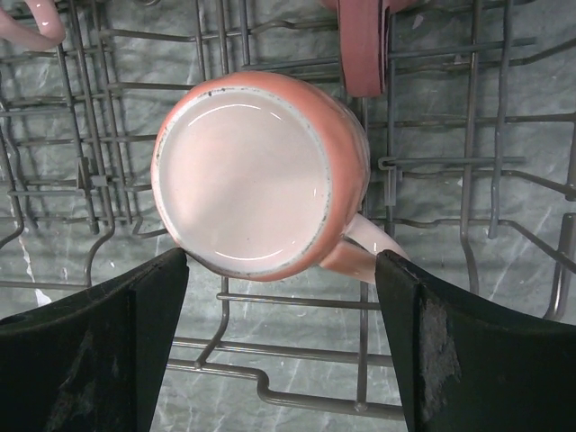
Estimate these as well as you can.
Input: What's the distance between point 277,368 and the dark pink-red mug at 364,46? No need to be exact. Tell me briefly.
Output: ~23cm
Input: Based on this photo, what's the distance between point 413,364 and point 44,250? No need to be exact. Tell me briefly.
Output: Looks like 31cm.
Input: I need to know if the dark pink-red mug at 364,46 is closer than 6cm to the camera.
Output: nope
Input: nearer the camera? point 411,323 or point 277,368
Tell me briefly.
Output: Going with point 411,323.
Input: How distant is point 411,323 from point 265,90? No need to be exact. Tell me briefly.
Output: Somewhere around 9cm.
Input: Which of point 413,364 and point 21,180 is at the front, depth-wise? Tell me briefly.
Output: Closer: point 413,364
